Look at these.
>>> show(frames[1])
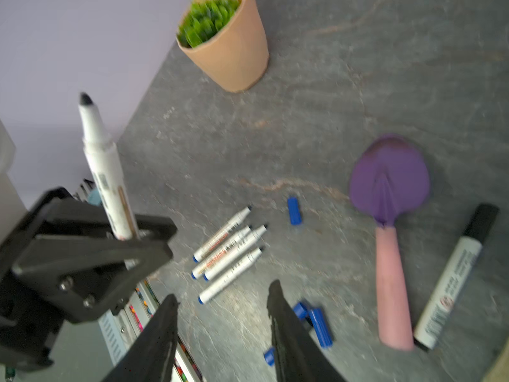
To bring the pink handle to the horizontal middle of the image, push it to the left.
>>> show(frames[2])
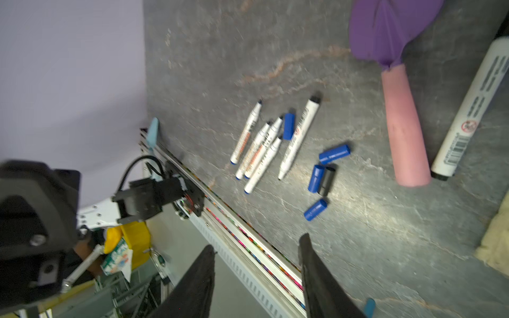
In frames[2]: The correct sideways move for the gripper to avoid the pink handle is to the left.
